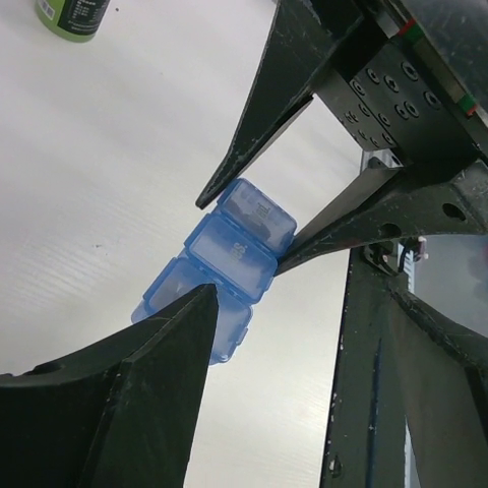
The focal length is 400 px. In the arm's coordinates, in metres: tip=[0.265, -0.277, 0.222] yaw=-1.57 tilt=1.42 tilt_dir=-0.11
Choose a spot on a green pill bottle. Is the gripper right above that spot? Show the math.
Green pill bottle: pixel (72, 19)
Spot straight below the gripper: (130, 377)
Gap right in the picture ≈ -0.121 m
Gap up in the picture ≈ 0.279 m
Picture right, in the arm's axes = (cos(yaw), sin(yaw)) = (cos(-1.57), sin(-1.57)) = (0.001, -1.000)
Picture up, in the arm's axes = (-sin(yaw), cos(yaw)) = (1.000, 0.001)
Move = gap right × picture right + gap up × picture up = -0.121 × (0.001, -1.000) + 0.279 × (1.000, 0.001) = (0.279, 0.121) m
Target = tip + move = (0.265, -0.277) + (0.279, 0.121) = (0.544, -0.156) m
Distance to move = √(0.279² + 0.121²) = 0.304 m
Lined up (within 0.02 m)? 0.304 ≥ 0.02, so no
